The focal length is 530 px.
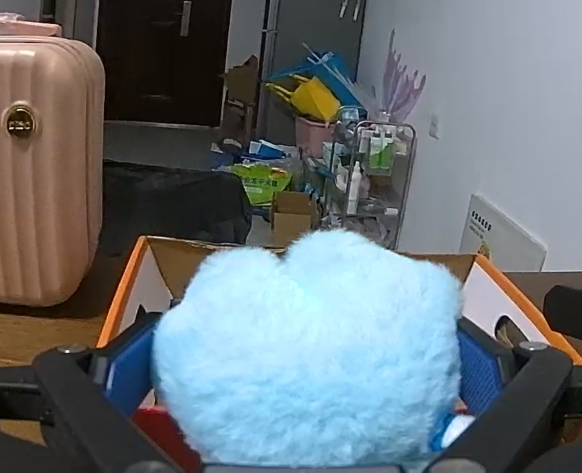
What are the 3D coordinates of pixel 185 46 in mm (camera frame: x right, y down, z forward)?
(-944, -1670, 4414)

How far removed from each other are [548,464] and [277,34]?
9.763 feet

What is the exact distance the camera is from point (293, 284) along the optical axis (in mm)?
134

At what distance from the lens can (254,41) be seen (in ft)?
14.720

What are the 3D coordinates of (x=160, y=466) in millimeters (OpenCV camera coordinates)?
(-17, 31, 65)

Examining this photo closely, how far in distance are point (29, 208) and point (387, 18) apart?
7.829 ft

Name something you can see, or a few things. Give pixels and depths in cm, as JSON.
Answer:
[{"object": "brown counter", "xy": [18, 328], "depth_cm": 42.0}, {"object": "orange cardboard box", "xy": [492, 285], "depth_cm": 47.4}, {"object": "fluffy light-blue plush", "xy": [308, 349], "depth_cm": 11.6}]

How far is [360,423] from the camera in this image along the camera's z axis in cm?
11.0

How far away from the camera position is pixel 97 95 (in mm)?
455

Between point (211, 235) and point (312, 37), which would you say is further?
point (312, 37)

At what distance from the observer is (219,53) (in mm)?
4484

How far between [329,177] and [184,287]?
6.331 ft

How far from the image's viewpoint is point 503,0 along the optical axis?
4.464 feet

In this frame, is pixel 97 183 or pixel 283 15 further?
pixel 283 15

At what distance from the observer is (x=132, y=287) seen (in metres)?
0.389

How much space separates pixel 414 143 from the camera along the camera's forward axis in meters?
2.053

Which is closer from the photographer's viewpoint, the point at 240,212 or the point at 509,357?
the point at 509,357

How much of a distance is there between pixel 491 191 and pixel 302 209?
3.208 ft
